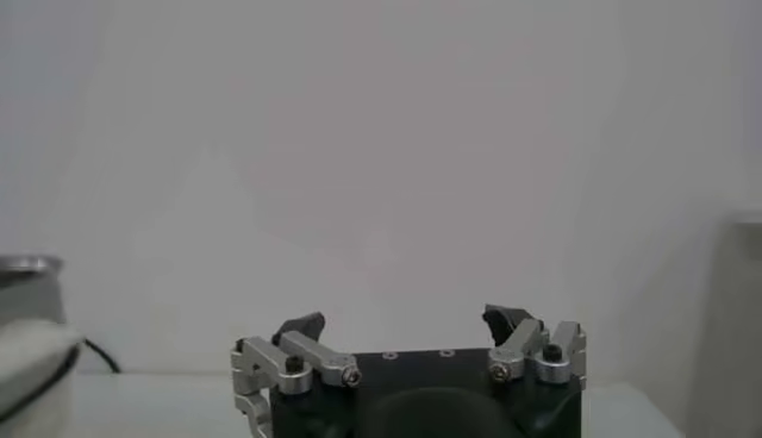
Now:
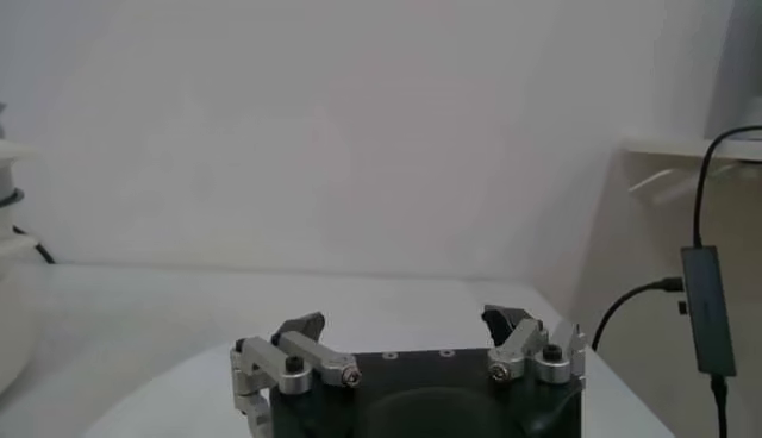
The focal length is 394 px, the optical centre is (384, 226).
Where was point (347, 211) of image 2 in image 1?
[408, 307]
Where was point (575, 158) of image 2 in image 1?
[671, 233]
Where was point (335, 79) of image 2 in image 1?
[386, 171]
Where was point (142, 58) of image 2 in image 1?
[195, 169]
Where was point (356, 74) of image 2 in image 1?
[409, 164]
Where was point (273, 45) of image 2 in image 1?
[320, 144]
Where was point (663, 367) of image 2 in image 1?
out of view
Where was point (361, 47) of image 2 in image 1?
[412, 136]
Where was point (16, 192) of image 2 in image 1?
[68, 356]
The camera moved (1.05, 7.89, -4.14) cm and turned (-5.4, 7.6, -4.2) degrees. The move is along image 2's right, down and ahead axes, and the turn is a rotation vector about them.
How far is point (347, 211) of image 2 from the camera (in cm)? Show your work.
Match in image 1: (408, 307)
Lens distortion: small
Corrected for the turn = (408, 307) rotated by (5.4, -7.6, 4.2) degrees = (351, 269)
Disparity in y = 269 - 211 = 58 px
Pixels from centre = 269 - 226 = 43 px
Depth = (focal length · move down - pixels from centre · move ahead) / disparity = (394 · 7.89 - 43 · (-4.14)) / 58 = (3108.66 - (-178.02)) / 58 = 3286.68 / 58 = 56.7 cm
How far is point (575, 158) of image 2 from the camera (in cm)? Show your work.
Match in image 1: (671, 233)
Lens distortion: small
Corrected for the turn = (671, 233) rotated by (5.4, -7.6, 4.2) degrees = (598, 214)
Disparity in y = 214 - 158 = 56 px
Pixels from centre = 214 - 226 = -12 px
Depth = (focal length · move down - pixels from centre · move ahead) / disparity = (394 · 7.89 - (-12) · (-4.14)) / 56 = (3108.66 - 49.68) / 56 = 3058.98 / 56 = 54.6 cm
